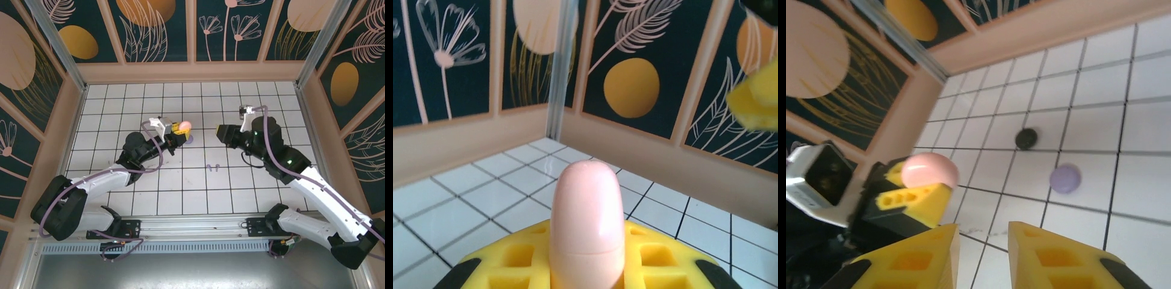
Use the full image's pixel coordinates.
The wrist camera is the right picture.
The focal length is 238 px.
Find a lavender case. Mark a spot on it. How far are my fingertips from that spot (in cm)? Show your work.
Where the fingertips would meet: at (983, 234), depth ≈ 9.3 cm
Lavender case: at (1065, 179), depth ≈ 39.4 cm
Forward = object depth − fingertip depth = 39.4 − 9.3 = 30.1 cm
Right of the fingertips ≈ 14.3 cm
Down from the fingertips ≈ 1.9 cm
Total distance = √(forward² + right² + down²) = √(30.1² + 14.3² + 1.9²) = 33.4 cm
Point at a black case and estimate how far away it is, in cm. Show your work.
Pixel: (1027, 138)
Edges: (1015, 139), (1037, 139)
Size in pixels = 1037 − 1015 = 22 px
True size ≈ 4.7 cm
Depth = focal length × true size / size in pixels = 238 × 4.7 / 22 = 50.8 cm
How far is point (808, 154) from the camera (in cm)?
18.9
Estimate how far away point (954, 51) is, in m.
0.819
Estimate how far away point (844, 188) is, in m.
0.204
